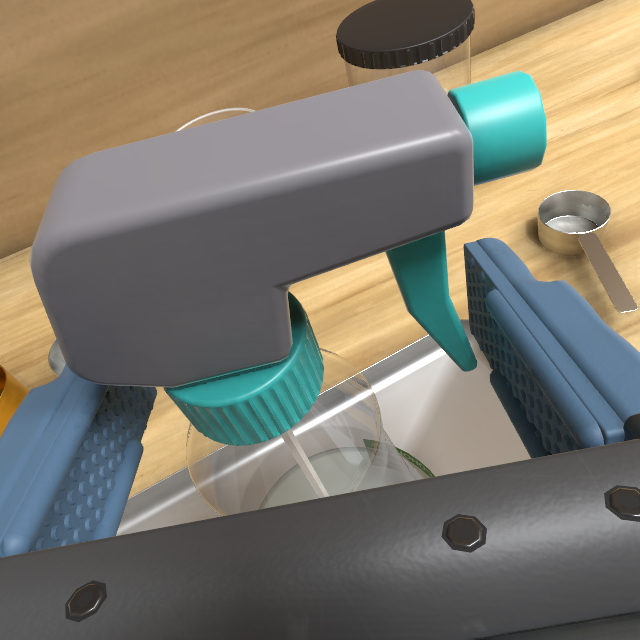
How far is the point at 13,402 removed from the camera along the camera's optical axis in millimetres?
370

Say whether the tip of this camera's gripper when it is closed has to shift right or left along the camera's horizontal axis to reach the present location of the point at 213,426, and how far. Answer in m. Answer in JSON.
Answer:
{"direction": "left", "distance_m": 0.017}

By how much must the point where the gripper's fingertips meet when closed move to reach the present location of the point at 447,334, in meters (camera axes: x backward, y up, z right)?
(0.035, -0.003, 0.034)

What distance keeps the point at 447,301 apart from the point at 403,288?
0.01 metres

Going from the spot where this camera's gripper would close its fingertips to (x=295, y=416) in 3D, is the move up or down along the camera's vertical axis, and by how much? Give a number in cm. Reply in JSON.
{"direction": "down", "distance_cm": 2.1}

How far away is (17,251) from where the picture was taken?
53.5 centimetres

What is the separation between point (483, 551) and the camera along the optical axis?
0.06 m

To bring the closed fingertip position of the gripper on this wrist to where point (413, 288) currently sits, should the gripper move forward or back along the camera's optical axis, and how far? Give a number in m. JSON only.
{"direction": "back", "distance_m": 0.048}

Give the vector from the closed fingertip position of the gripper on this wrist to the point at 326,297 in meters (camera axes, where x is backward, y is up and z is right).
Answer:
(-0.245, 0.017, 0.010)

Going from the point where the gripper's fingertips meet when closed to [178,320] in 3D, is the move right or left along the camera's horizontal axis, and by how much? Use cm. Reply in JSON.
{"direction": "left", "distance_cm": 2.0}

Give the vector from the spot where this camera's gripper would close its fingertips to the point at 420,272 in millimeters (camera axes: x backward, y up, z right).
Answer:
(51, 10, 25)

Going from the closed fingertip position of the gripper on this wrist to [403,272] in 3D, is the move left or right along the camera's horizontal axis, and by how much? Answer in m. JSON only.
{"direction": "right", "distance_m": 0.021}

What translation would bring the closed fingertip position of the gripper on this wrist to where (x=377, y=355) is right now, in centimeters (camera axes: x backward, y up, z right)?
(-20.1, -2.3, 4.3)

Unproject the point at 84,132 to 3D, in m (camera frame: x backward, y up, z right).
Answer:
(-0.485, 0.170, -0.213)

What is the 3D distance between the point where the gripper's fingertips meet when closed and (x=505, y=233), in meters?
0.29

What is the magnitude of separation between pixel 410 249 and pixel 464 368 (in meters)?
0.04

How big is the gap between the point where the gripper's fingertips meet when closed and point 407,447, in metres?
0.18

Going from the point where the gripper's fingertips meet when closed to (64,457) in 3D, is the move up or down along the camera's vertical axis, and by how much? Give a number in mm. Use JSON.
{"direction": "down", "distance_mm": 26}

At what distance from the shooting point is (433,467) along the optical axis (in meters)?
0.30
